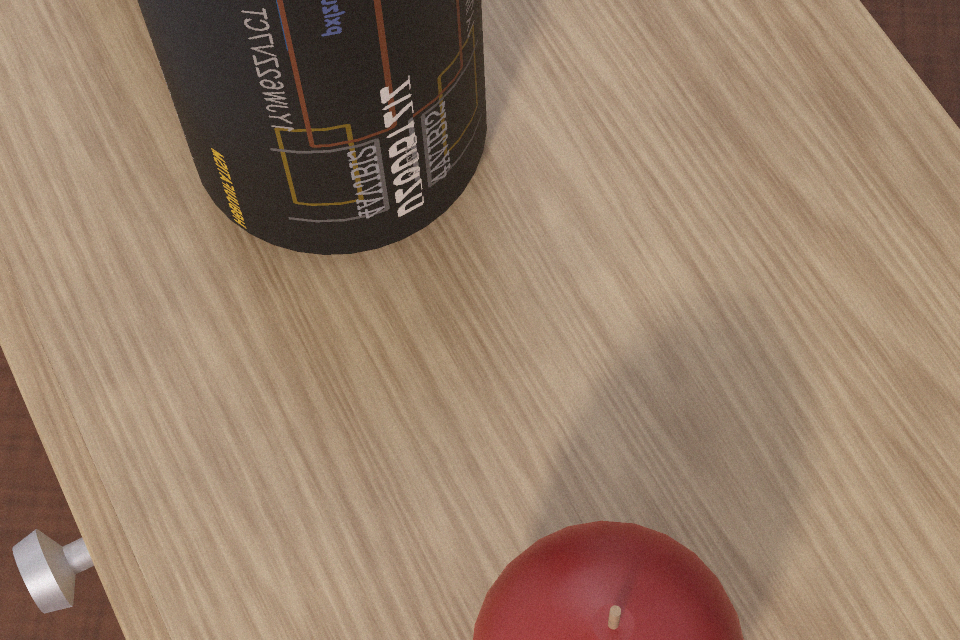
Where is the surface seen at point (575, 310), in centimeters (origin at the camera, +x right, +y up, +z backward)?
(2.7, 0.3, -46.7)

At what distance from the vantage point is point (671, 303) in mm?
467

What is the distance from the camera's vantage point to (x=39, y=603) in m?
0.520

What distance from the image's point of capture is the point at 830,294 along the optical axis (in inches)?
18.39

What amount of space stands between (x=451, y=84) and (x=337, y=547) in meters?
0.127

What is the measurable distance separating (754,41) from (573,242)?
9.1 cm

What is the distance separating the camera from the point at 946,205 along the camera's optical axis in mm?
479

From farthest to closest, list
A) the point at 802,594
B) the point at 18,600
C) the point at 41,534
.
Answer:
the point at 18,600 > the point at 41,534 > the point at 802,594

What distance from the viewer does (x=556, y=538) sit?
386 mm

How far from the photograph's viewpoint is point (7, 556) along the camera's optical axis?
62.7cm

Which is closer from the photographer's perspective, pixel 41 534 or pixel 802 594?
pixel 802 594

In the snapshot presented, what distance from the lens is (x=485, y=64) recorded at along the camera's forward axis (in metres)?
0.506

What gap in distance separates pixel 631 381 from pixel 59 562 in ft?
0.652

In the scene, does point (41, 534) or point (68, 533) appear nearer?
point (41, 534)

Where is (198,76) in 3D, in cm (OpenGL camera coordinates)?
(-7.0, 6.0, -40.4)

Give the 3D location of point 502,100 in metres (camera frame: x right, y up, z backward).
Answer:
(0.007, 0.067, -0.500)

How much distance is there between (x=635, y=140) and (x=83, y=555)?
221 mm

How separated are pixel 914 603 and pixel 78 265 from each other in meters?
0.254

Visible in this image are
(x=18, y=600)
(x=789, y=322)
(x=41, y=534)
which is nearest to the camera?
(x=789, y=322)

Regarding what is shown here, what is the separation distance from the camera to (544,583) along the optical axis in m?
0.374

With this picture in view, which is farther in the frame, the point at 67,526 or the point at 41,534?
the point at 67,526

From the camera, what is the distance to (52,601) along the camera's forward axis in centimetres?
52.1

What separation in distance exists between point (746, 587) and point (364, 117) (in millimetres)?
158
